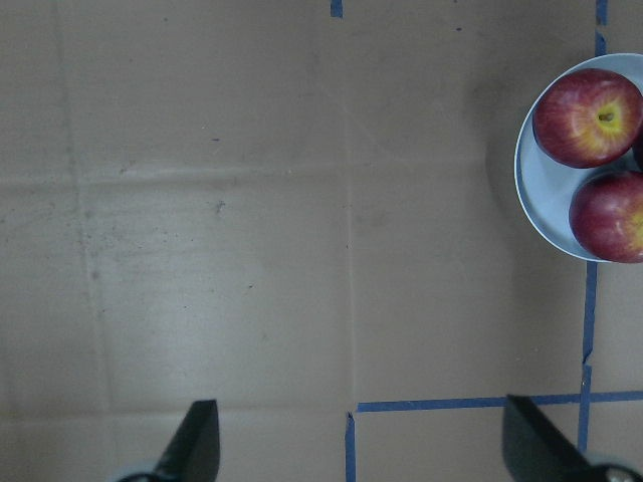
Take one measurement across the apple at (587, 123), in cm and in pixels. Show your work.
Real size ≈ 7.7 cm
Opposite edges: (587, 68), (587, 167)
Apparent size = 167 - 68 = 99 px
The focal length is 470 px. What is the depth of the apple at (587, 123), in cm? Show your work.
Distance from the camera = focal length × real size / apparent size = 470 × 7.7 / 99 = 36.6 cm
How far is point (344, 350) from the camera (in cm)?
45.4
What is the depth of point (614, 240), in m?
0.379
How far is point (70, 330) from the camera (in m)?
0.450
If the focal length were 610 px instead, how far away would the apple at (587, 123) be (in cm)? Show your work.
Distance from the camera = focal length × real size / apparent size = 610 × 7.7 / 99 = 47.4 cm
